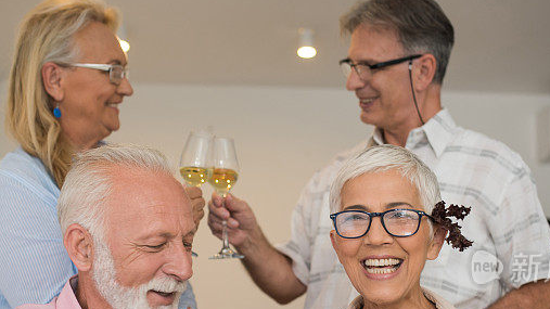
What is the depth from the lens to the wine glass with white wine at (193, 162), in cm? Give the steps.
Edge pixels: (201, 129), (192, 187)
True size parallel to the image plane: about 17.2 cm
Size in the image = sqrt((201 - 192)^2 + (187 - 129)^2) = 59 px
Focal length: about 770 px
Distance = focal length * true size / size in the image = 770 * 17.2 / 59 = 224.5 cm
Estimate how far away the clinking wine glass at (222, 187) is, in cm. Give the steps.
Edge pixels: (222, 136), (227, 259)
True size parallel to the image plane: about 37.1 cm
Size in the image = sqrt((227 - 222)^2 + (259 - 136)^2) = 123 px
Distance = focal length * true size / size in the image = 770 * 37.1 / 123 = 232.3 cm
